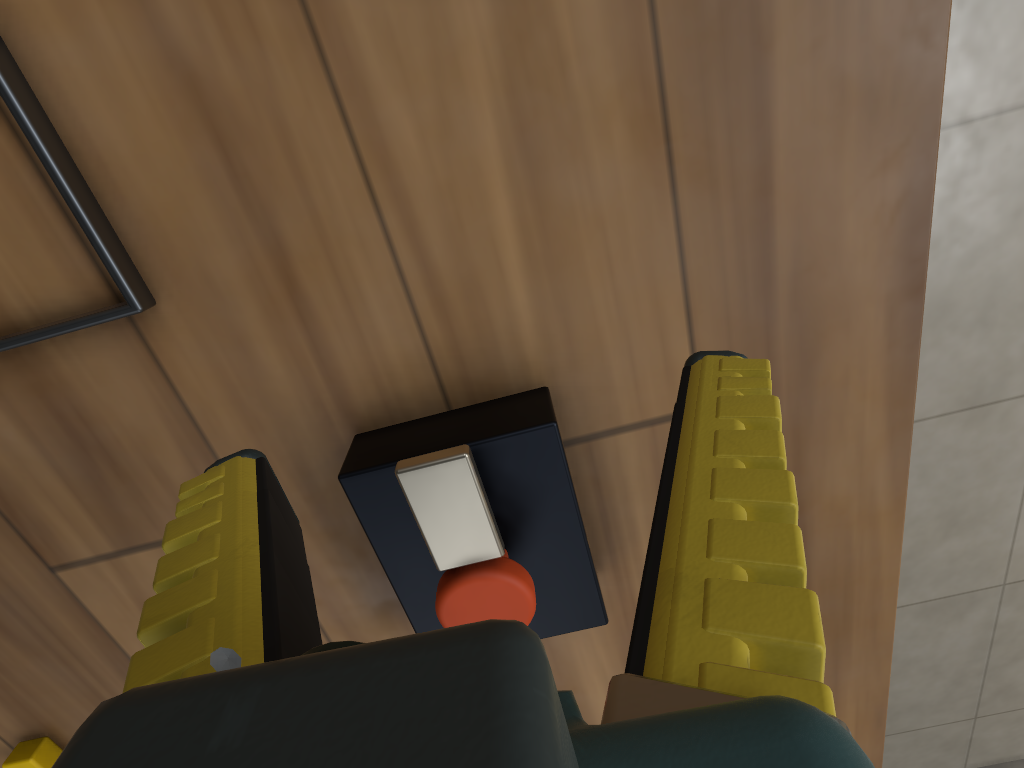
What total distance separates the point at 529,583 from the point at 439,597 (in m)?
0.039

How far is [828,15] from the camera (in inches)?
7.70

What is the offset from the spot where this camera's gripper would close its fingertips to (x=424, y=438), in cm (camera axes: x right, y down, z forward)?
(-3.2, 0.8, 10.1)

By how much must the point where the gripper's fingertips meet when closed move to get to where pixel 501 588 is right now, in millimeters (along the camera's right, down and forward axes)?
(4, 69, 81)

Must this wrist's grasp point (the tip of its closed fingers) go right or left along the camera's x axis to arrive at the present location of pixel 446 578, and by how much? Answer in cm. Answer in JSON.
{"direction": "left", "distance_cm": 2.0}

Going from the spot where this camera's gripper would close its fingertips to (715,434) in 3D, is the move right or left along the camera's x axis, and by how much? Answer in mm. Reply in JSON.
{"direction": "right", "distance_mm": 46}

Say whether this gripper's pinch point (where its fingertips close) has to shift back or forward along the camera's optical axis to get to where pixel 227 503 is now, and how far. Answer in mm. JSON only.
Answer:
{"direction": "back", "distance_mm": 26}

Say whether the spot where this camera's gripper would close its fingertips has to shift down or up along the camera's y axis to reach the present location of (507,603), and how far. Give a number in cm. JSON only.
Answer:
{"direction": "down", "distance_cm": 7.7}

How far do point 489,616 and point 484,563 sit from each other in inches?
0.99

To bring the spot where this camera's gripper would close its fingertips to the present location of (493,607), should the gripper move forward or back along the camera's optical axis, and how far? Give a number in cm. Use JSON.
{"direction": "forward", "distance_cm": 8.6}

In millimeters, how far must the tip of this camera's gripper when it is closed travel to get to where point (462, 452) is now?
61

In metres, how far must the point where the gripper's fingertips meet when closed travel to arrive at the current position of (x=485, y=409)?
0.111

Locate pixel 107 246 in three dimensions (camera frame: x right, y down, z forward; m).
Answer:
(-0.160, -0.055, 0.211)

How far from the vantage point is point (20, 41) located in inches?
7.38

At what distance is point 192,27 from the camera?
0.617ft

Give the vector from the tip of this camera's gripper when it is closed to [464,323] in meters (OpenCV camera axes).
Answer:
(-0.013, -0.044, 0.100)

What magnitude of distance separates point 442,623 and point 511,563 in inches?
1.58

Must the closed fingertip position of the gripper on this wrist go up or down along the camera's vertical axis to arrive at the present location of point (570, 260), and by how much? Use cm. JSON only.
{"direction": "up", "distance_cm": 7.0}

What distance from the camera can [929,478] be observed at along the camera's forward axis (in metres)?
1.239

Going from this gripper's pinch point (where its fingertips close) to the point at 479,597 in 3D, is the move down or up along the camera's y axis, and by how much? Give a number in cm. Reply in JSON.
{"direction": "down", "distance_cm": 7.3}
